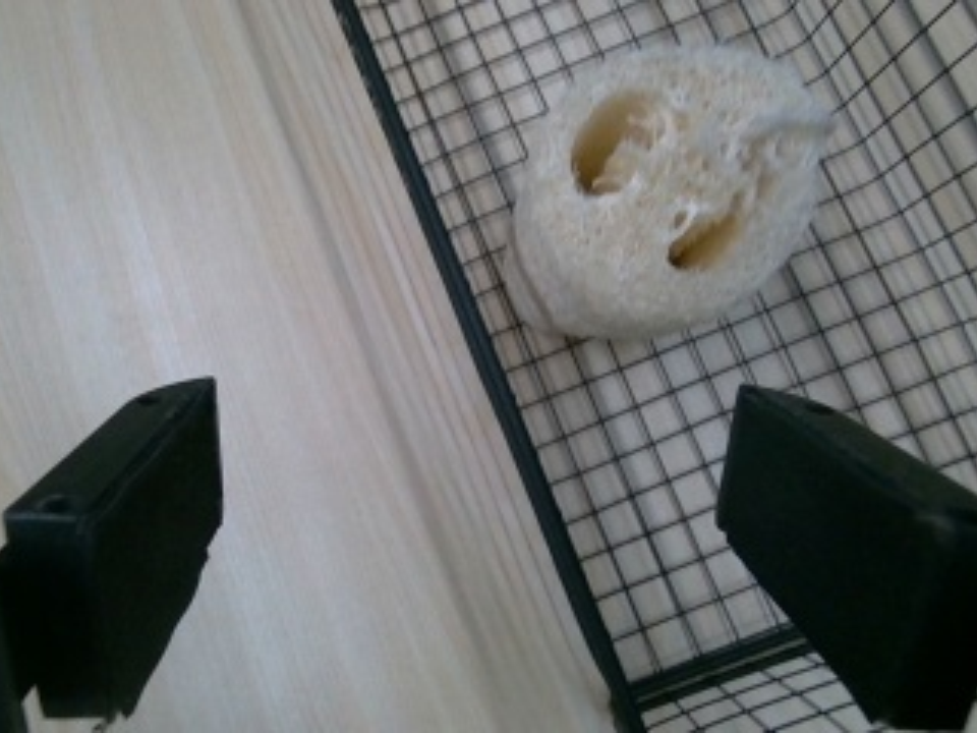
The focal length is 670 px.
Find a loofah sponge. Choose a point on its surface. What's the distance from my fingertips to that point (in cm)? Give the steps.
Where the fingertips would meet: pixel (457, 404), depth ≈ 11.2 cm
Loofah sponge: pixel (670, 193), depth ≈ 14.5 cm
Forward = object depth - fingertip depth = 14.5 - 11.2 = 3.3 cm
Right of the fingertips ≈ 4.9 cm
Down from the fingertips ≈ -4.4 cm
Distance = √(forward² + right² + down²) = √(3.3² + 4.9² + (-4.4)²) = 7.4 cm
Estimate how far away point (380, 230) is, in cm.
23.3
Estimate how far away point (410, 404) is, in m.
0.22
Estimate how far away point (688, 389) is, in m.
0.21
